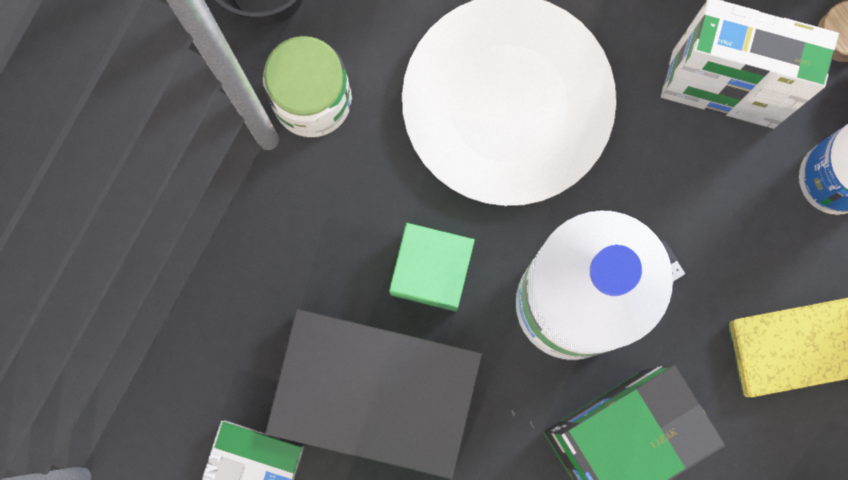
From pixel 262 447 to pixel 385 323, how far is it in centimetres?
13.4

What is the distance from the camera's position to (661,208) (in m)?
1.31

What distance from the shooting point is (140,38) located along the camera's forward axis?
36.12 inches

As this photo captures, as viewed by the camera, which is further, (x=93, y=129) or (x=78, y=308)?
(x=78, y=308)

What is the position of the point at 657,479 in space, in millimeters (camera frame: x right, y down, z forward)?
(155, 159, 1119)

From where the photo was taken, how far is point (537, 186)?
4.257 ft

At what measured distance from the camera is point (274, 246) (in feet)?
4.30

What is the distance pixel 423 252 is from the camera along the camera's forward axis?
125.7 centimetres

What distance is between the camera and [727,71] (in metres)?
1.18

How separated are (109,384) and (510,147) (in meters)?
0.36

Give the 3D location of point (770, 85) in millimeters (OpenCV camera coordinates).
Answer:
(244, -109, 1186)

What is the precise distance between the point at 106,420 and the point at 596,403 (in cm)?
37.3

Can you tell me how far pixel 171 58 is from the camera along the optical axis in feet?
3.01

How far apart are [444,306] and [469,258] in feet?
0.15

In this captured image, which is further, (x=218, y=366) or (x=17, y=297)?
(x=218, y=366)

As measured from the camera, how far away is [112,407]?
4.219 ft

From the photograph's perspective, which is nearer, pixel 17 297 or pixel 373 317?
pixel 17 297

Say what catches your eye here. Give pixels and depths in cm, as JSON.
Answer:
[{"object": "plate", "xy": [509, 100], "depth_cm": 131.7}, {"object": "box", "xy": [374, 394], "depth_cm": 125.7}]
